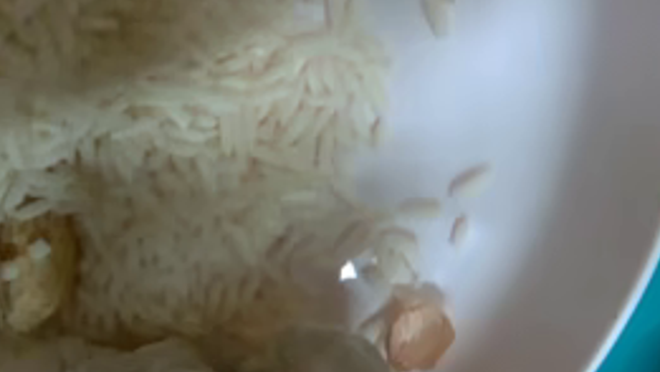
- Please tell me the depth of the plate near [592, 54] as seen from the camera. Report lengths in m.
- 0.106 m
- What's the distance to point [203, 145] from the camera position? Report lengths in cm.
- 10.6 cm
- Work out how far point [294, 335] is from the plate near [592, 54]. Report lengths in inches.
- 2.0 in
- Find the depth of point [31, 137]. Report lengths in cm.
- 9.6 cm
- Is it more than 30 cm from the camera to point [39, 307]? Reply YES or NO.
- NO
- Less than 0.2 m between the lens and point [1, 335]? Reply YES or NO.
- YES
